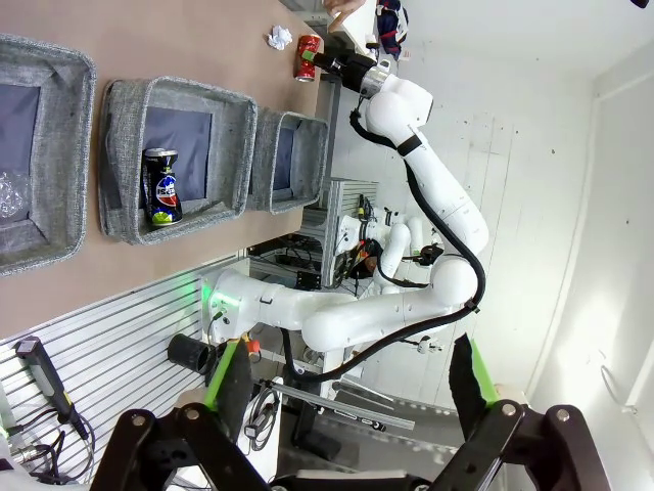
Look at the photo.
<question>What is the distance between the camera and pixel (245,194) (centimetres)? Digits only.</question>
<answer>67.6</answer>
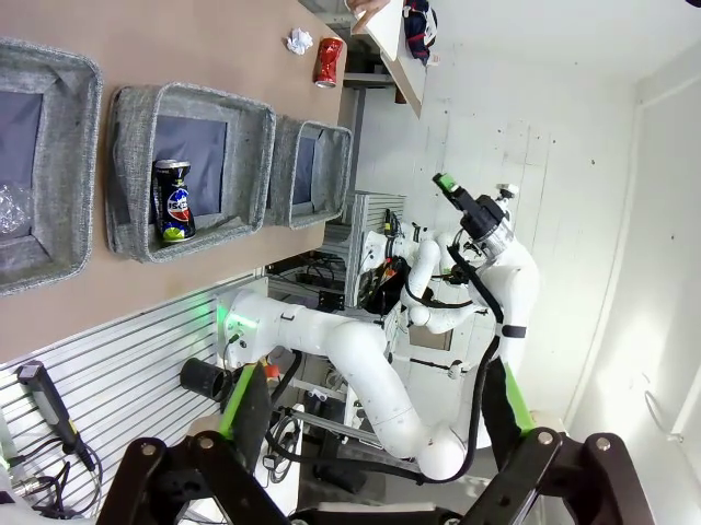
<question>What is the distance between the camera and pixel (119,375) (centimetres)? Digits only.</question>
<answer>66.4</answer>
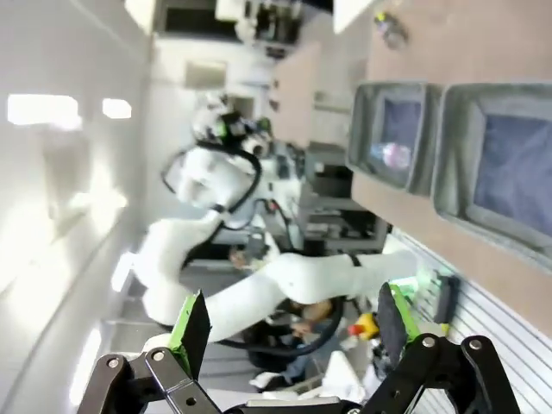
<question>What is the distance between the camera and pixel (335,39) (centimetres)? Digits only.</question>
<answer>309.9</answer>
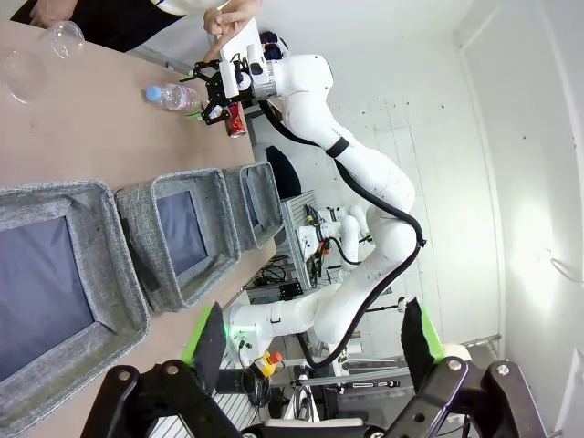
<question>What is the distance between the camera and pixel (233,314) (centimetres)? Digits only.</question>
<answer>105.8</answer>
